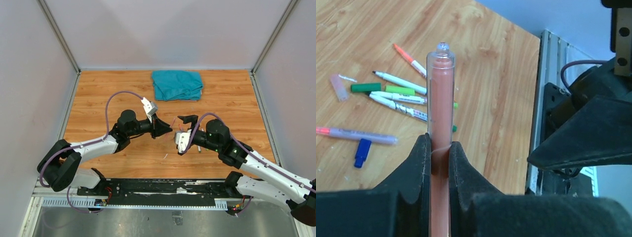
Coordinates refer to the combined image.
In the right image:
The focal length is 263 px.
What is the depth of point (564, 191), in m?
0.399
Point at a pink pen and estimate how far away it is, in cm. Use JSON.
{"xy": [440, 102], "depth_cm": 12.0}
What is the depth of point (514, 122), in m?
0.442
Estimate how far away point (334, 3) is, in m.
0.425
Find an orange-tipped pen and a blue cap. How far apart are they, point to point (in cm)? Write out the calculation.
Orange-tipped pen: pixel (352, 134), depth ≈ 30.8 cm
Blue cap: pixel (361, 153), depth ≈ 29.8 cm
Offset in the image plane ≈ 2.5 cm
Depth offset = 30.8 − 29.8 = 1.0 cm
Distance = √(offset in the image plane² + depth offset²) = √(2.5² + 1.0²) = 2.7 cm
